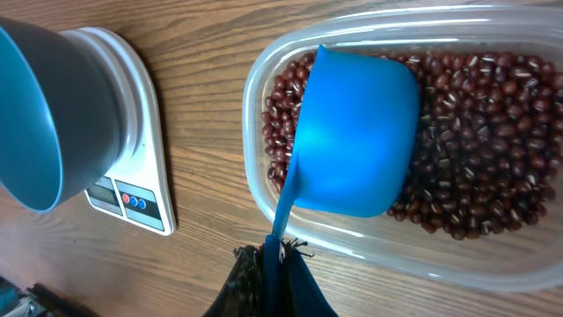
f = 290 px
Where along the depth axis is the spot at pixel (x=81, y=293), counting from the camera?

Around 522 mm.

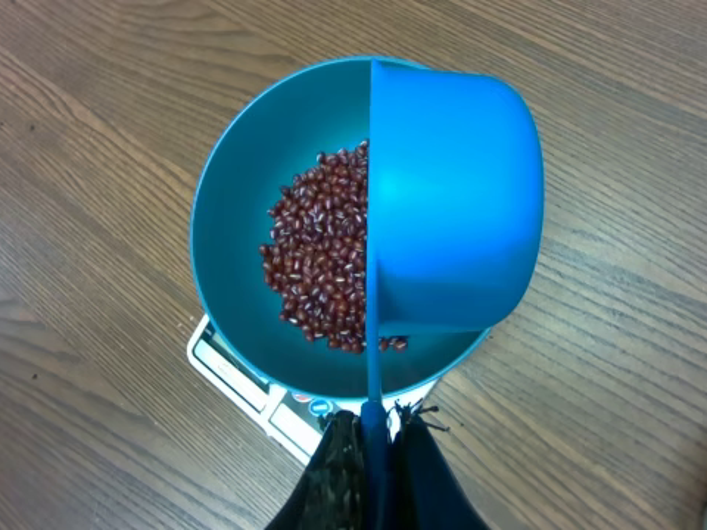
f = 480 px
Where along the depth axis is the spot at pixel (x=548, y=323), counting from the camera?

Around 292 mm.

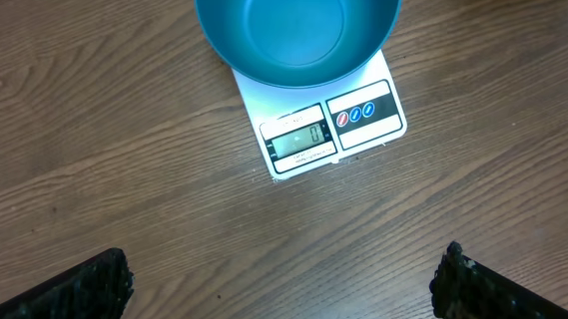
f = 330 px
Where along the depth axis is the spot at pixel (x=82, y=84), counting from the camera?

Around 364 mm.

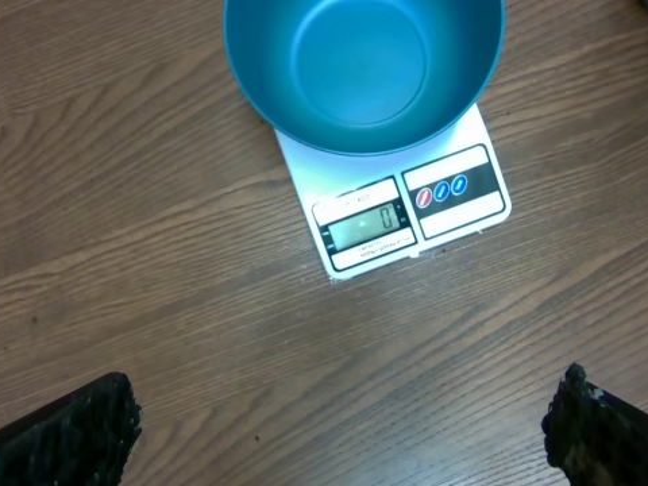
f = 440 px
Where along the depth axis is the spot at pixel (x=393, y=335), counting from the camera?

Around 348 mm.

